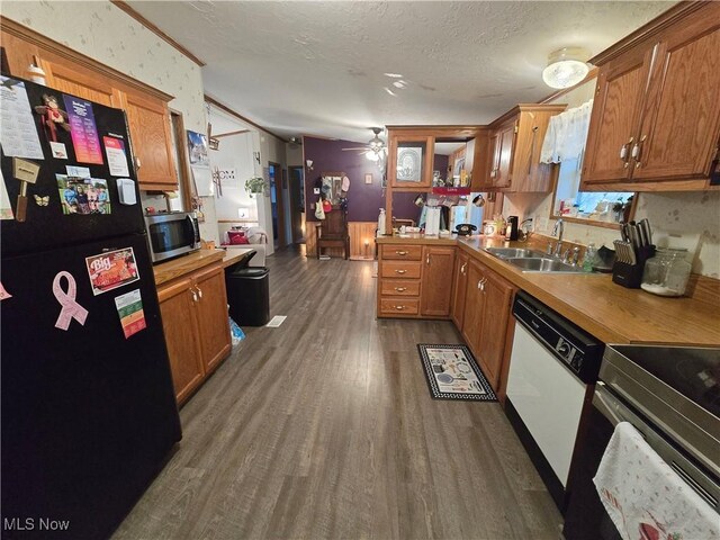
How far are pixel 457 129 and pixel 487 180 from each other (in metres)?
0.61

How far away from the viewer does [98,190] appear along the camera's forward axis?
1.07 metres

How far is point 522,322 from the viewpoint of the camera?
1549mm

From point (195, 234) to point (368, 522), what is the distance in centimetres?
204

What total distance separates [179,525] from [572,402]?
66.5 inches

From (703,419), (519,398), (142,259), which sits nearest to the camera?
(703,419)

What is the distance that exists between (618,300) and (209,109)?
4.88 meters

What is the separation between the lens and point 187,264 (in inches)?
72.1

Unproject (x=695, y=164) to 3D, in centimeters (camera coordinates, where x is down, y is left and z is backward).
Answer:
(-39, -123, -106)

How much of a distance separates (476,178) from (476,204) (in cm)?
41

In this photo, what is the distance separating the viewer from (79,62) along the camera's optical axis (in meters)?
1.44

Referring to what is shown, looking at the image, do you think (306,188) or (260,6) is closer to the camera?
(260,6)

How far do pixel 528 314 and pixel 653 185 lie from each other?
0.75 meters

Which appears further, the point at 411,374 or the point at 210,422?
the point at 411,374

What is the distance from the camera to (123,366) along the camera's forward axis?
1.18 metres

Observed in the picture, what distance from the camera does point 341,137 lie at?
5.95m

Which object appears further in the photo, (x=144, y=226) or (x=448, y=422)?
(x=448, y=422)

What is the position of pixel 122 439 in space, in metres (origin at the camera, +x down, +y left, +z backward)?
(0.69, 0.97, -1.17)

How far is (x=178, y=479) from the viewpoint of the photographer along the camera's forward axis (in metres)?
1.40

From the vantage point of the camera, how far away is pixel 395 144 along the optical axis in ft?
9.89

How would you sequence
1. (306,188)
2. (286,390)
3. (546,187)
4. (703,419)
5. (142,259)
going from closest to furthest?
1. (703,419)
2. (142,259)
3. (286,390)
4. (546,187)
5. (306,188)

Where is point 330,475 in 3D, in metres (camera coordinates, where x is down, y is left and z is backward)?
(1.02, 0.15, -1.43)

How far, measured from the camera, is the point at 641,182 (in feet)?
4.21
